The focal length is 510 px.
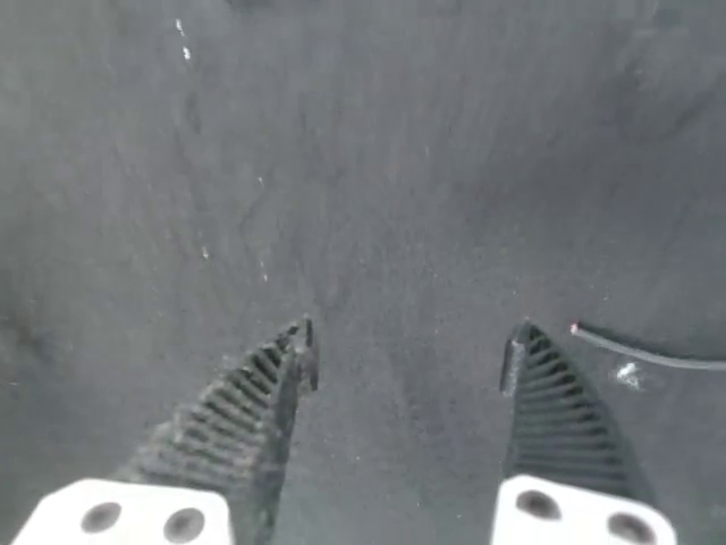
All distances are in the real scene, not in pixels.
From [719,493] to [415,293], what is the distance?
15.3 cm

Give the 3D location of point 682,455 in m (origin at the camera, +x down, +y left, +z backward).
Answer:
(0.076, -0.130, -0.205)

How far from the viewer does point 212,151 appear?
17.6cm

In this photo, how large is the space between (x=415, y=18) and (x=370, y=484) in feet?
0.590

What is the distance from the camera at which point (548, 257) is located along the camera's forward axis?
182 mm

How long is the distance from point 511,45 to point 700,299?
0.111 m

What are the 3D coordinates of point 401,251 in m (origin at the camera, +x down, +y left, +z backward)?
(-0.005, -0.016, -0.184)

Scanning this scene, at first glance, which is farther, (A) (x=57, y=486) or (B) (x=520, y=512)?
(A) (x=57, y=486)

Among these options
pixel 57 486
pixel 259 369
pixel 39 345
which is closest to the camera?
pixel 259 369

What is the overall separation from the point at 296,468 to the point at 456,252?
0.115 metres

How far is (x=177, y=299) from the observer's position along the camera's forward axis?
196 mm

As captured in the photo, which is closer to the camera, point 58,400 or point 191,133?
point 191,133

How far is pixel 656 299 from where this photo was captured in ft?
0.604

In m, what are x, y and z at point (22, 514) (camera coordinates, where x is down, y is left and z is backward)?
(0.117, 0.156, -0.240)

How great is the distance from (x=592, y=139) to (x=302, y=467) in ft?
0.554

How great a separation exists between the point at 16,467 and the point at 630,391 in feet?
0.858

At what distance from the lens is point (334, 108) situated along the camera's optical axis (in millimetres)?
169

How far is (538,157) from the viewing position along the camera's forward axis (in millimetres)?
170

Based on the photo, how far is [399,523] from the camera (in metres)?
0.226

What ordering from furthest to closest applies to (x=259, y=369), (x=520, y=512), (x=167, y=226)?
1. (x=167, y=226)
2. (x=259, y=369)
3. (x=520, y=512)

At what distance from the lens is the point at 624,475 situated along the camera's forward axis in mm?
83

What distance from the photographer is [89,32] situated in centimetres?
16.5

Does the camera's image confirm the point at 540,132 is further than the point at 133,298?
No
